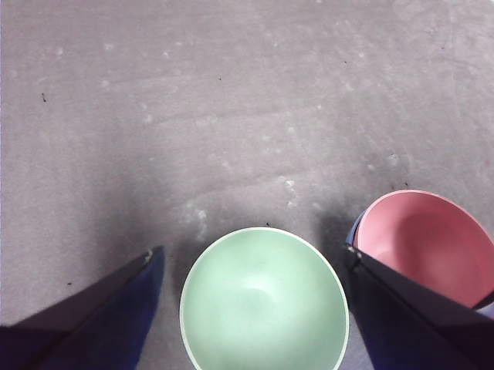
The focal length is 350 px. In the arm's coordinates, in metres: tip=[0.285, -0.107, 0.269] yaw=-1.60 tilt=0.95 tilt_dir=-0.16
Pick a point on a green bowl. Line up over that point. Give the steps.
Green bowl: pixel (262, 300)
Spot straight below the gripper: (210, 348)
Error right in the image ~ 0.055 m
Error up in the image ~ 0.054 m
Image right, in the arm's axes = (cos(yaw), sin(yaw)) = (cos(-1.60), sin(-1.60)) = (-0.029, -1.000)
Image up, in the arm's axes = (-sin(yaw), cos(yaw)) = (1.000, -0.029)
Move = error right * image right + error up * image up = 0.055 * (-0.029, -1.000) + 0.054 * (1.000, -0.029) = (0.052, -0.057) m
Target = tip + move = (0.285, -0.107) + (0.052, -0.057) = (0.337, -0.164) m
Distance to move = sqrt(0.052**2 + (-0.057)**2) = 0.077 m
Lined up before moving (within 0.02 m)? 0.077 >= 0.02, so no
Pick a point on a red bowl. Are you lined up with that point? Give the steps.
Red bowl: pixel (421, 242)
Spot straight below the gripper: (210, 348)
Error right in the image ~ 0.231 m
Error up in the image ~ 0.113 m
Image right, in the arm's axes = (cos(yaw), sin(yaw)) = (cos(-1.60), sin(-1.60)) = (-0.029, -1.000)
Image up, in the arm's axes = (-sin(yaw), cos(yaw)) = (1.000, -0.029)
Move = error right * image right + error up * image up = 0.231 * (-0.029, -1.000) + 0.113 * (1.000, -0.029) = (0.106, -0.234) m
Target = tip + move = (0.285, -0.107) + (0.106, -0.234) = (0.391, -0.341) m
Distance to move = sqrt(0.106**2 + (-0.234)**2) = 0.257 m
Lined up (within 0.02 m)? 0.257 >= 0.02, so no
